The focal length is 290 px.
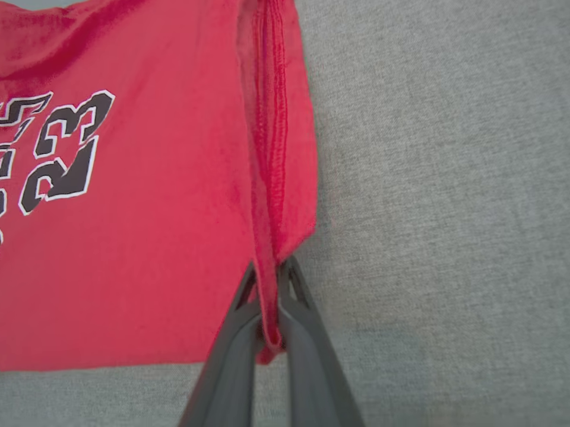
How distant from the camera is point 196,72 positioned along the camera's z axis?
17.8cm

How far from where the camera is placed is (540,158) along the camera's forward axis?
0.421 ft

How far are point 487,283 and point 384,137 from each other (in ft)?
0.254

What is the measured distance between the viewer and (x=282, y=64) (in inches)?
6.58

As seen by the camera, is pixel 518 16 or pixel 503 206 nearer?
pixel 503 206

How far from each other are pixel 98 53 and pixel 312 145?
19.9cm

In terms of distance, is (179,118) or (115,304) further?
(179,118)

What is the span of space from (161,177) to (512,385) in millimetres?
183

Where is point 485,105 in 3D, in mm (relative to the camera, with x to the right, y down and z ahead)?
(90, -48, 140)

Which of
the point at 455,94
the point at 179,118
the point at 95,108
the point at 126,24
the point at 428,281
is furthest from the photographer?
the point at 126,24

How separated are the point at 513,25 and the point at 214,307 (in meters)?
0.193

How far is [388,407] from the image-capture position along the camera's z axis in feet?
0.374

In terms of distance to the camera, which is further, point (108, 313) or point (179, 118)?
point (179, 118)

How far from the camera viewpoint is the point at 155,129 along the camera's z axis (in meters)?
0.173

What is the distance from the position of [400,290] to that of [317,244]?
0.041m

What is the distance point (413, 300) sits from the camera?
123mm

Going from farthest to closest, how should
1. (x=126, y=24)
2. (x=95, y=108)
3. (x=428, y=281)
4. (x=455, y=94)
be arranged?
(x=126, y=24) → (x=95, y=108) → (x=455, y=94) → (x=428, y=281)

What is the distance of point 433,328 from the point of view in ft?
0.388

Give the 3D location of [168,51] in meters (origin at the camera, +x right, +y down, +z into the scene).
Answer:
(-0.077, -0.106, 0.195)

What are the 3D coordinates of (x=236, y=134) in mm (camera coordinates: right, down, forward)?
(-25, -40, 154)

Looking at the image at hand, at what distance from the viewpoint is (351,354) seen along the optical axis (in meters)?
0.122

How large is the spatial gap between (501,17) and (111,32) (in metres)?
0.257

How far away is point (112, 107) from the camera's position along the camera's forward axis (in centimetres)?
19.5
